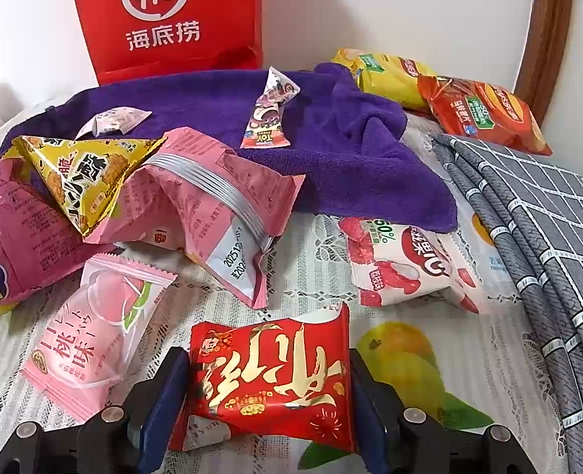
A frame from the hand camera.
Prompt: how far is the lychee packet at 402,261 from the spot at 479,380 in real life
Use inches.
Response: 2.7

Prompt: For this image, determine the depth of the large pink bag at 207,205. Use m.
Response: 0.117

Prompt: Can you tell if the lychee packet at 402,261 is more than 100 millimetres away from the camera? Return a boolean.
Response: True

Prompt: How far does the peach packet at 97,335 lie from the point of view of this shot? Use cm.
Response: 10.0

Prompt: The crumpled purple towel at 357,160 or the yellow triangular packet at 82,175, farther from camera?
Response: crumpled purple towel

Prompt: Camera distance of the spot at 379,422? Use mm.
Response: 68

